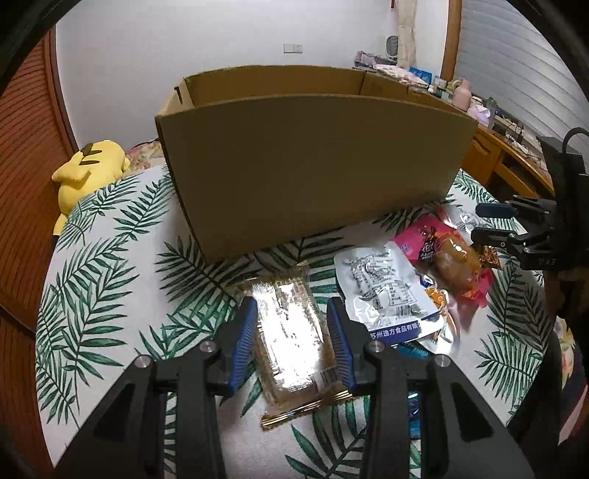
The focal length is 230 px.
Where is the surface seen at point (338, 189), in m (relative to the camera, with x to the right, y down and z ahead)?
(0.035, -0.042, 0.168)

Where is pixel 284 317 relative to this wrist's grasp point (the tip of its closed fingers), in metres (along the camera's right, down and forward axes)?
(-0.005, 0.009, 0.001)

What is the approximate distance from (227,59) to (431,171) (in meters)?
1.857

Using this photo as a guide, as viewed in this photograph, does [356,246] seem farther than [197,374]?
Yes

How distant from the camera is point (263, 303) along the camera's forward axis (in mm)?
138

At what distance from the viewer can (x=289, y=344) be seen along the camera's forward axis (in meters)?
0.120

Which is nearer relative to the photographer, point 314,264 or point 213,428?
point 213,428

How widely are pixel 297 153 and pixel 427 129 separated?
119 mm

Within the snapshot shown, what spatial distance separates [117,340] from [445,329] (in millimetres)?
252

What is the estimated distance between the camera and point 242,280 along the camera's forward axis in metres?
0.166

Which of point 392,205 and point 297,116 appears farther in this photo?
point 392,205

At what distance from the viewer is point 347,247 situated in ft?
0.639

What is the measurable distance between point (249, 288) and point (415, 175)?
183 millimetres

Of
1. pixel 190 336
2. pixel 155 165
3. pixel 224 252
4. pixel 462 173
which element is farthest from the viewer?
pixel 155 165

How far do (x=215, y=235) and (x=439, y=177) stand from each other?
240 mm

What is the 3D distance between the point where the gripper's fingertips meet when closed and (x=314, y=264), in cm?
5.7

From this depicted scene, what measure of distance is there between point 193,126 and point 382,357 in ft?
0.420

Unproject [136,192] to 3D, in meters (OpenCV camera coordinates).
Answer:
(-0.209, -0.070, 0.244)

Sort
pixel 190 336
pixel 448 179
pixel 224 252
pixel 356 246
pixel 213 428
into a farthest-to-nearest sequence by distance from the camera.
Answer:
pixel 448 179 → pixel 356 246 → pixel 224 252 → pixel 190 336 → pixel 213 428

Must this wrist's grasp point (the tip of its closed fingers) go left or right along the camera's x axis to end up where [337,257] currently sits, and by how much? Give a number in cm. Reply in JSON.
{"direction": "right", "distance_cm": 3.7}

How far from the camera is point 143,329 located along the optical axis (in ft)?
0.439

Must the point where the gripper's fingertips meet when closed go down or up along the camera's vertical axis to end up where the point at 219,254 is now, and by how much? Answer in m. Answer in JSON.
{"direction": "up", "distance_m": 0.027}

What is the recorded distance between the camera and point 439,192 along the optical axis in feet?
0.784

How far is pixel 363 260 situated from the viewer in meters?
0.171

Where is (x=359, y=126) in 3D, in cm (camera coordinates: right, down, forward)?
(4.3, -7.6, 12.6)

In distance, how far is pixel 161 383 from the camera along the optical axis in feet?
0.196

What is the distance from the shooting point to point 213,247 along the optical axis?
0.163 metres
